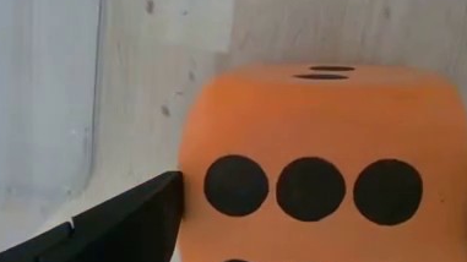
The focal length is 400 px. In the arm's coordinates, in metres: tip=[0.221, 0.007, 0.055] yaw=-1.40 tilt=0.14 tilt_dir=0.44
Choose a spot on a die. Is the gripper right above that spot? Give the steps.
Die: at (327, 153)
Going straight down, the gripper lands at: (320, 182)
Error right in the picture ~ 0.002 m
Error up in the picture ~ 0.012 m
Picture right, in the arm's axes = (cos(yaw), sin(yaw)) = (cos(-1.40), sin(-1.40)) = (0.170, -0.985)
Picture up, in the arm's axes = (-sin(yaw), cos(yaw)) = (0.985, 0.170)
Move = error right * picture right + error up * picture up = 0.002 * (0.170, -0.985) + 0.012 * (0.985, 0.170) = (0.012, 0.000) m
Goal = tip + move = (0.221, 0.007) + (0.012, 0.000) = (0.233, 0.007) m
Distance to move = sqrt(0.012**2 + 0.000**2) = 0.012 m
Lined up (within 0.02 m)? 0.012 < 0.02, so yes
